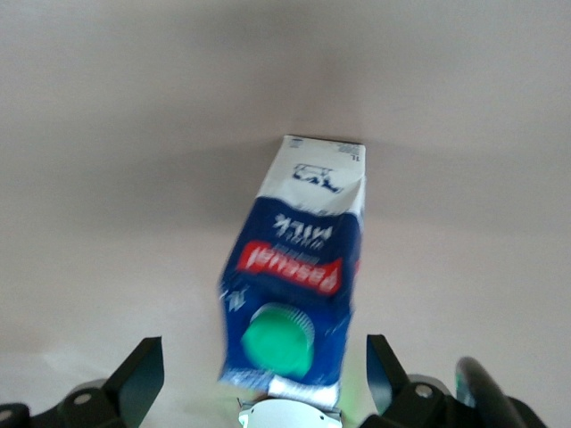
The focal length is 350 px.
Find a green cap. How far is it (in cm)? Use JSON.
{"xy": [278, 336], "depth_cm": 17.1}
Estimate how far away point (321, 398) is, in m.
0.19
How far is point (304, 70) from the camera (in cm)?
28.8
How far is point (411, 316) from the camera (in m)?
0.43
